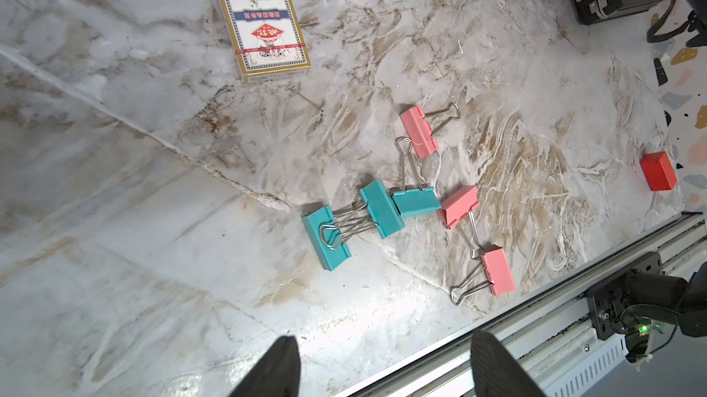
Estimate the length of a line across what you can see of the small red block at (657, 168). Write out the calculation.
Real span ≈ 6.4 cm
Opposite edges: (652, 153), (665, 190)
Span in pixels = √((665 - 652)² + (190 - 153)²) = 39 px
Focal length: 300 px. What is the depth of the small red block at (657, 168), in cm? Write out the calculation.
Distance = focal length × real span / span in pixels = 300 × 6.4 / 39 = 49.2 cm
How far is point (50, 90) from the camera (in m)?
0.205
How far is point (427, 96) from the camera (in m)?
0.342
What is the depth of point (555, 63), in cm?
44.9
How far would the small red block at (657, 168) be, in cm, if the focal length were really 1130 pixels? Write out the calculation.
Distance = focal length × real span / span in pixels = 1130 × 6.4 / 39 = 185.4 cm
